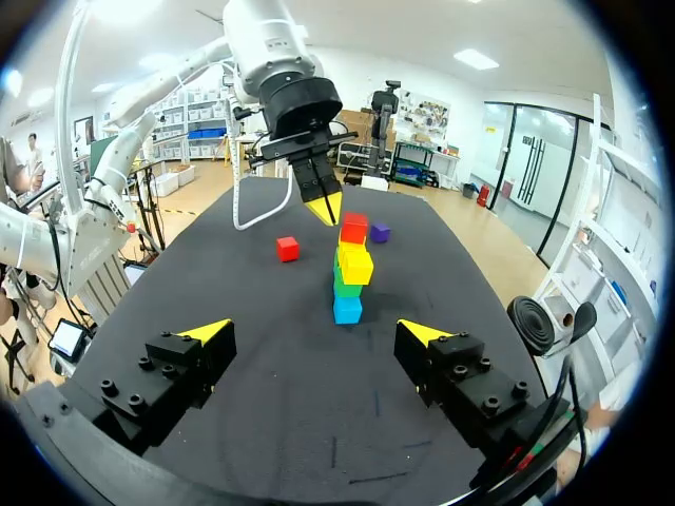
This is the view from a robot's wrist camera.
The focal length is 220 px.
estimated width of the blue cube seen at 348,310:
3.5 cm.
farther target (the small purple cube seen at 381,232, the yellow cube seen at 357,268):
The small purple cube.
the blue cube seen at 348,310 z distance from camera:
27.2 cm.
